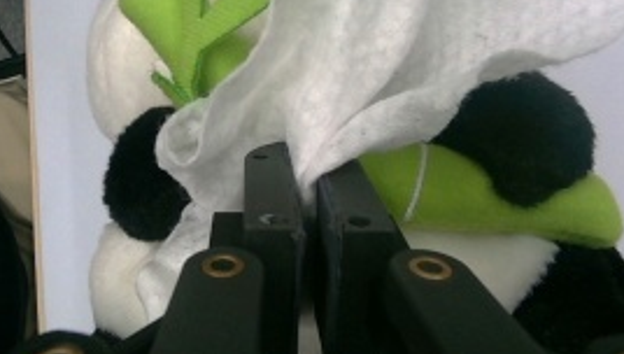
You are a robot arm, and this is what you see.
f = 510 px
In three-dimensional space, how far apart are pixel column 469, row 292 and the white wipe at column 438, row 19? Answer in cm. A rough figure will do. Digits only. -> 5
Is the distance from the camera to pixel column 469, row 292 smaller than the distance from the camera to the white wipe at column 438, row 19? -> Yes
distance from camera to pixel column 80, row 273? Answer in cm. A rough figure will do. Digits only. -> 22
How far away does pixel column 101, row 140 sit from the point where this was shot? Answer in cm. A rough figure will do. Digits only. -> 23
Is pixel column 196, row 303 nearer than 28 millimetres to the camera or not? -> No
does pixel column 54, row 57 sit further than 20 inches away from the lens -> No
